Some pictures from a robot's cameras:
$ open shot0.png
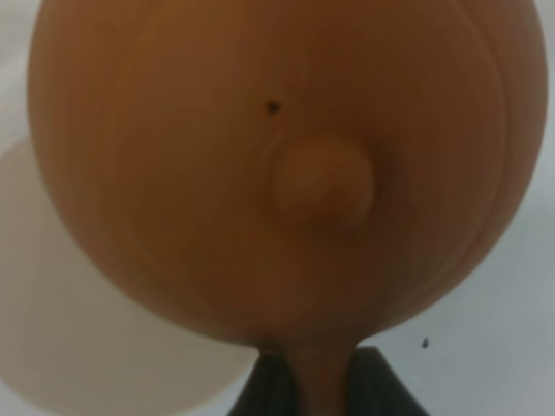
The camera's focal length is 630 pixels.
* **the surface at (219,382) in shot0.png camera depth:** 0.255 m
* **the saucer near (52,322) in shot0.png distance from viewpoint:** 0.241 m
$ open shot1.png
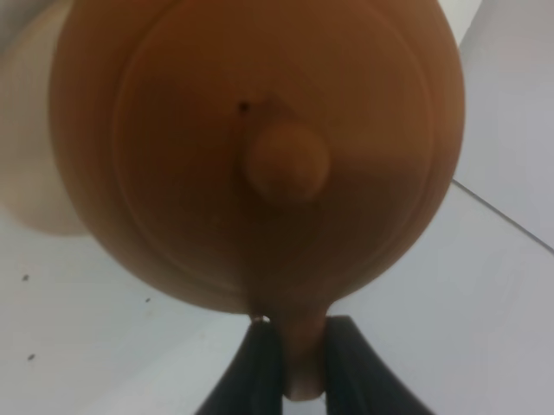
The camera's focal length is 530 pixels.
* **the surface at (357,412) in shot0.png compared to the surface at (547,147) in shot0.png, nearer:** The surface at (357,412) in shot0.png
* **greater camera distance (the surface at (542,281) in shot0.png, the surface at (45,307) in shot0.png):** The surface at (542,281) in shot0.png
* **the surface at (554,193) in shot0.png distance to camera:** 0.270 m
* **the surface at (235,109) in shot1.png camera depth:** 0.097 m
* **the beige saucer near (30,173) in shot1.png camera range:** 0.196 m
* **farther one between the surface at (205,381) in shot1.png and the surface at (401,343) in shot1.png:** The surface at (401,343) in shot1.png
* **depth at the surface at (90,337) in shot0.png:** 0.245 m
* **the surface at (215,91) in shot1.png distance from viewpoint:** 0.096 m
